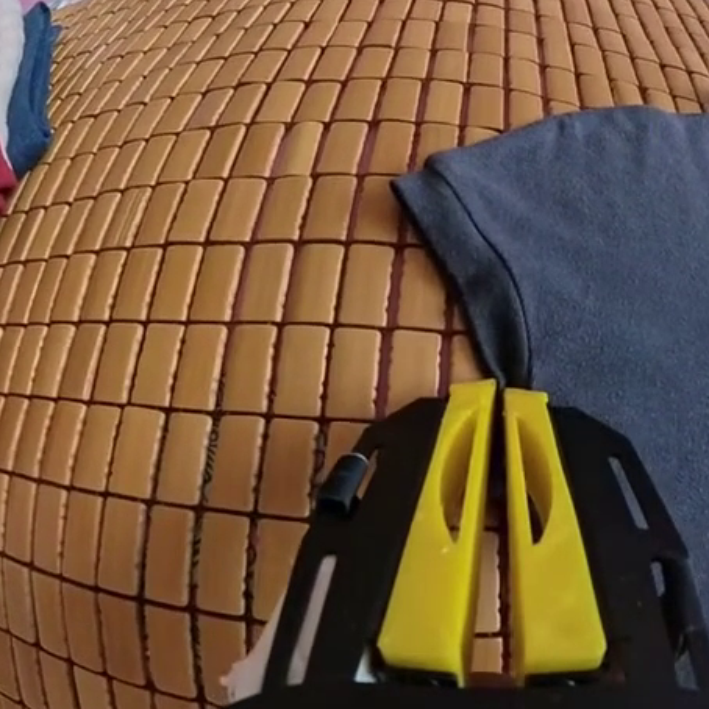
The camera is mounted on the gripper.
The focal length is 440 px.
<question>Could you estimate how far the bamboo mat at (x=217, y=245) is from the camera? Use centimetres. A rough figure will do. Don't use digits. (Use 'not visible' if it's out of view.)</question>
<answer>twenty-four centimetres</answer>
